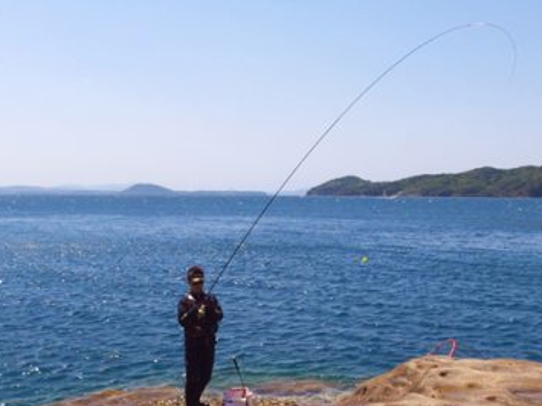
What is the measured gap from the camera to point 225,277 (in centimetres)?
5285

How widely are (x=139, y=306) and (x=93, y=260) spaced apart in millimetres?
25154

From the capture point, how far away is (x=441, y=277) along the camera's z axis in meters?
51.5

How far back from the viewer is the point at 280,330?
3190cm

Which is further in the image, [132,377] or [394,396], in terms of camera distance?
[132,377]

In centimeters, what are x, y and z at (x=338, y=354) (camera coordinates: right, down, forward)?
(274, 626, 2747)

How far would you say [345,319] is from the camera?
1366 inches

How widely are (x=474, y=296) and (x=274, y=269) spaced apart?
61.1ft

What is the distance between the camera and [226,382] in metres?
23.2

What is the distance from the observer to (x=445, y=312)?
37.4 m

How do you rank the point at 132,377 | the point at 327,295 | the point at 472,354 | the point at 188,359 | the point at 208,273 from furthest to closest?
the point at 208,273
the point at 327,295
the point at 472,354
the point at 132,377
the point at 188,359

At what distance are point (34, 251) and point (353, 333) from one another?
4718cm

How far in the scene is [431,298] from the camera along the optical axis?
41.9 metres

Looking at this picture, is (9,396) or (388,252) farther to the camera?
(388,252)

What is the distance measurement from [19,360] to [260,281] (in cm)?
2496

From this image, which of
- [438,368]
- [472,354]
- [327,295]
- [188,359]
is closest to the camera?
[188,359]

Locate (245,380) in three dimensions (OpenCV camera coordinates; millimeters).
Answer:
(-915, 6274, 23341)

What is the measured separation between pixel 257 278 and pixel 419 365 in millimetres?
31611

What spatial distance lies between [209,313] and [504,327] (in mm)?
23188

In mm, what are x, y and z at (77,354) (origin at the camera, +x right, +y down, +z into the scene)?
(-7831, 6149, 26595)

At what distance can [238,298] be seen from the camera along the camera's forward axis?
41.4m

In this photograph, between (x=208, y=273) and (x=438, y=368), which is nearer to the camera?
(x=438, y=368)

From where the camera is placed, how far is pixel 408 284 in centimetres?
4770
